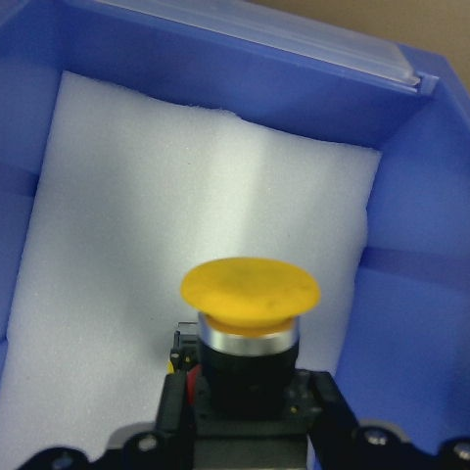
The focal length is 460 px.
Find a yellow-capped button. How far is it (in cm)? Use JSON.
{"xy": [245, 293], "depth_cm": 13.7}
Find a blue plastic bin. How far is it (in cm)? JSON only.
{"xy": [432, 361], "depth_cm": 17.8}
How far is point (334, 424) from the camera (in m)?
0.126
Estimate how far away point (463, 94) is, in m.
0.201
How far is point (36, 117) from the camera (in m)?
0.204
